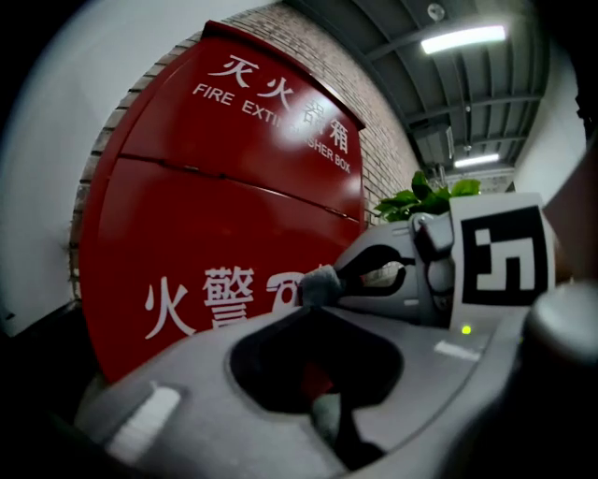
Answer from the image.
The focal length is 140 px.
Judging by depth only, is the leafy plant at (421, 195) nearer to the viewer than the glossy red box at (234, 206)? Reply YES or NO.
NO

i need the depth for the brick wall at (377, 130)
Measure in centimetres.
Estimated at 88.5 centimetres.

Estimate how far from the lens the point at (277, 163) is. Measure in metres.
I'd estimate 0.133 metres.

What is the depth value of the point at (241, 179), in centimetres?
The point at (241, 179) sits about 11.1 centimetres away.

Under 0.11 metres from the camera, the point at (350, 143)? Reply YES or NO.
NO

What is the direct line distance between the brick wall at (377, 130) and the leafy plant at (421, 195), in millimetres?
Close to 829 millimetres.

